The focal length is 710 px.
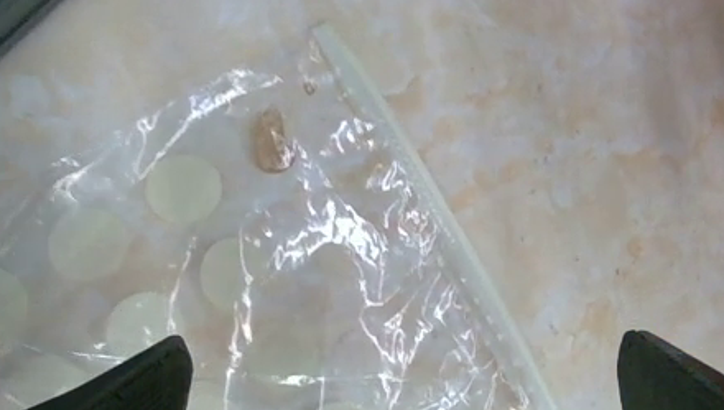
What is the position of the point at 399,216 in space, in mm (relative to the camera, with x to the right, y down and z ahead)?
(18, 6, 333)

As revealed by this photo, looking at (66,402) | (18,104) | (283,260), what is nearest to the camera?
(66,402)

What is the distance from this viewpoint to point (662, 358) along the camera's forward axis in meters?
0.122

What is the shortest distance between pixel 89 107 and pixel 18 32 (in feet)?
0.118

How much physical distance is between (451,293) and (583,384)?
0.091 metres

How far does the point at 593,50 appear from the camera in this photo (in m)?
0.394

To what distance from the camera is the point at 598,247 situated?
37.5 cm

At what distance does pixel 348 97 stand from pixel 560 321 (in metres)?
0.156

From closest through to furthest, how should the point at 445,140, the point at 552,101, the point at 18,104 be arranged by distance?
the point at 18,104
the point at 445,140
the point at 552,101

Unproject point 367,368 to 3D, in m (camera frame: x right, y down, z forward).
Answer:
(0.003, 0.073, 0.315)

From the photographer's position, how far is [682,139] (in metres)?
0.411

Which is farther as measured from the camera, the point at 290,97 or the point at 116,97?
the point at 290,97

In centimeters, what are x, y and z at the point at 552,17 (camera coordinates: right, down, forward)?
(10.3, -10.1, 38.7)

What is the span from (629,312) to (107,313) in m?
0.264

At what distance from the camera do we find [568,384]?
1.164 feet

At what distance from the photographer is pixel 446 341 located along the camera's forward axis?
13.08 inches

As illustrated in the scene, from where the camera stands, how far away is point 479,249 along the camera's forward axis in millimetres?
347

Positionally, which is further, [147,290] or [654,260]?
[654,260]

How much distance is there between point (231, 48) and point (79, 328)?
0.432 feet

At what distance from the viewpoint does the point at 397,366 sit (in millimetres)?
320

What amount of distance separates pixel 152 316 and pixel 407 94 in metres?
0.155

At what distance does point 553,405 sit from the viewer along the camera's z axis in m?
0.341
